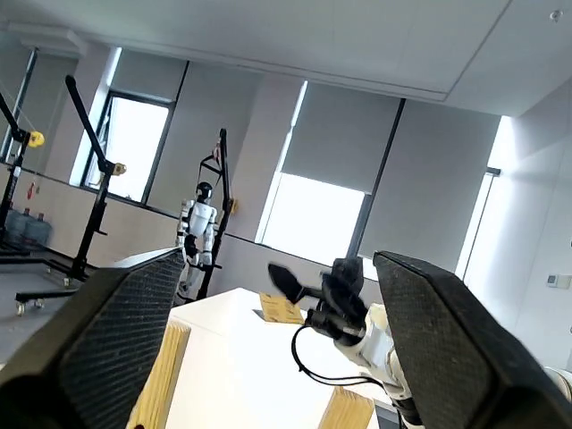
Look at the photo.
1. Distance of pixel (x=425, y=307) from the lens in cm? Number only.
6.7
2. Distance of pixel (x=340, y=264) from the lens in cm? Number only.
34.4
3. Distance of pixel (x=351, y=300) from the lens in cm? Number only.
33.0
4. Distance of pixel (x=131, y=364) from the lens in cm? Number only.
6.8
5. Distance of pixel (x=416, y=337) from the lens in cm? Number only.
7.1
